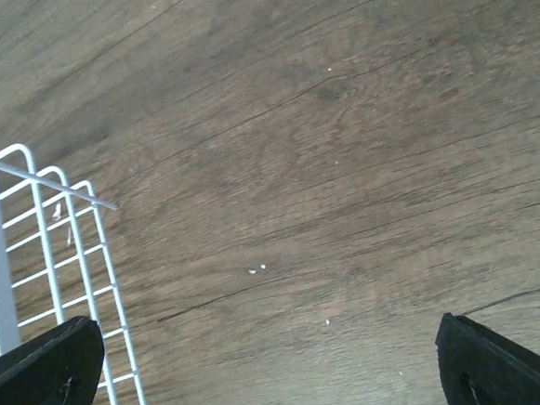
**Question:** Depth reading at the point at [509, 189]? Use a full sentence.
**Answer:** The z-distance from the camera to the point at [509, 189] is 19.6 cm.

**Question:** Distance, the point at [101, 66] to the point at [330, 203]? Use a full sentence.
**Answer:** The point at [101, 66] and the point at [330, 203] are 23.3 cm apart.

**Question:** I need to know which is nearer the camera, the point at [330, 203] or the point at [58, 295]. Use a full sentence.
**Answer:** Comparing how far the point at [330, 203] and the point at [58, 295] are from the camera, the nearer is the point at [58, 295].

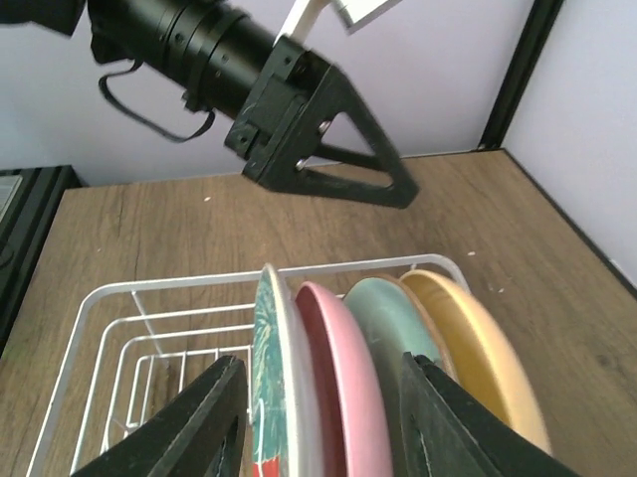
**Question:** Depth reading at the point at [623, 257]? Use a full sentence.
**Answer:** The z-distance from the camera to the point at [623, 257] is 51.1 cm.

**Question:** Distance, the point at [172, 379] to the point at [584, 29]? Use a full sentence.
**Answer:** The point at [172, 379] and the point at [584, 29] are 67.0 cm apart.

**Question:** I need to know which is nearer the camera, the point at [526, 195] or the point at [172, 379]. Use a full sentence.
**Answer:** Comparing how far the point at [526, 195] and the point at [172, 379] are from the camera, the nearer is the point at [172, 379].

